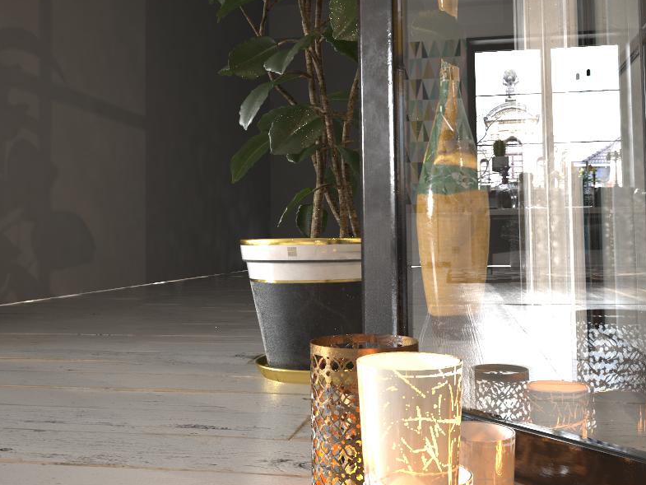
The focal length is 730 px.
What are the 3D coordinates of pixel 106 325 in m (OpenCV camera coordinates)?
(-0.77, 0.29, 2.60)

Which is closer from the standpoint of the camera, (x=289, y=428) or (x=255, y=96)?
(x=289, y=428)

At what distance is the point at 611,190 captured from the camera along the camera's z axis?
74 centimetres

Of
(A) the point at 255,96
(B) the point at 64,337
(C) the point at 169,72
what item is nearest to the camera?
(A) the point at 255,96

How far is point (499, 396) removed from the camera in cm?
87

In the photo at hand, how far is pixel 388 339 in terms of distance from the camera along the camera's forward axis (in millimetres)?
789

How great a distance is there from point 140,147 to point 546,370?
4.54 m

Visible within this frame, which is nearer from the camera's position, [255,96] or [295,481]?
[295,481]

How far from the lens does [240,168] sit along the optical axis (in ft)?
5.70

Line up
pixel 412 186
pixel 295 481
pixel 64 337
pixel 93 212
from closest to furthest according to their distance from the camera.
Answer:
pixel 295 481 < pixel 412 186 < pixel 64 337 < pixel 93 212

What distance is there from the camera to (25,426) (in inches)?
46.8

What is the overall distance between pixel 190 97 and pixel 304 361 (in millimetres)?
4759

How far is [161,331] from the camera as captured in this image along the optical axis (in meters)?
2.40

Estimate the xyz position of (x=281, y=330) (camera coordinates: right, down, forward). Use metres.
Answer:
(-0.09, 0.18, 1.52)

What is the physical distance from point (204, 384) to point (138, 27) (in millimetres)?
4048

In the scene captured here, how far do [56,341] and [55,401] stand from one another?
2.84ft

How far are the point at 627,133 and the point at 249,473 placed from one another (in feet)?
1.96

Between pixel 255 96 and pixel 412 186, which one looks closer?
pixel 412 186

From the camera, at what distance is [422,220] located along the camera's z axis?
98 centimetres

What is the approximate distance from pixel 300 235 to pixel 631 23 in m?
7.54

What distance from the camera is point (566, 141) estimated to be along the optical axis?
0.78m

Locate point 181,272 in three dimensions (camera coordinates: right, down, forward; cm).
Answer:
(-111, 24, 573)

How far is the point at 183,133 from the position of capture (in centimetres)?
577
